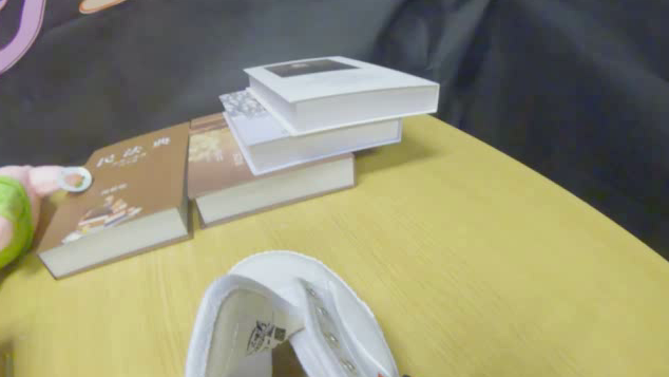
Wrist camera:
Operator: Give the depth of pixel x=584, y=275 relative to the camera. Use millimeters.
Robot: 239 mm.
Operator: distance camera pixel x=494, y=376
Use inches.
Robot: 6.8 in.
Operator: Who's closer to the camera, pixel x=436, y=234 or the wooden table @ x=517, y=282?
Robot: The wooden table @ x=517, y=282.
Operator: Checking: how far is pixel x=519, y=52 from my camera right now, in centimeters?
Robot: 75.4 cm.
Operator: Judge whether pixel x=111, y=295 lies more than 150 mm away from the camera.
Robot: Yes.
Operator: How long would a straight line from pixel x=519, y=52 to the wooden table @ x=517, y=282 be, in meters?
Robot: 0.793 m.
